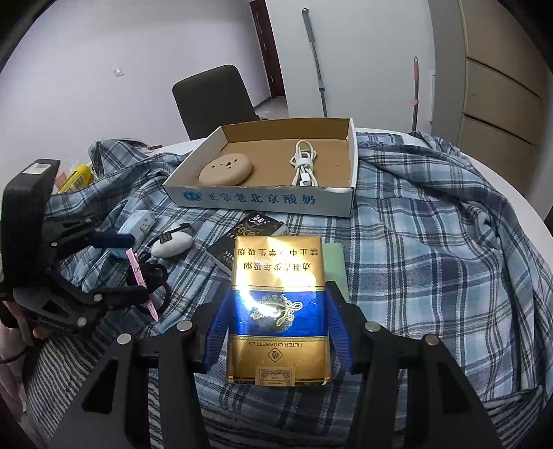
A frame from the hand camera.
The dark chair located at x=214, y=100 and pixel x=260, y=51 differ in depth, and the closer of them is the dark chair located at x=214, y=100.
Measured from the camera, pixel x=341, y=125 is 302 millimetres away.
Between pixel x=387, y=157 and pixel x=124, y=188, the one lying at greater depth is pixel x=124, y=188.
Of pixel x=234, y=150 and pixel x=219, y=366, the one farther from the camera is pixel x=234, y=150.
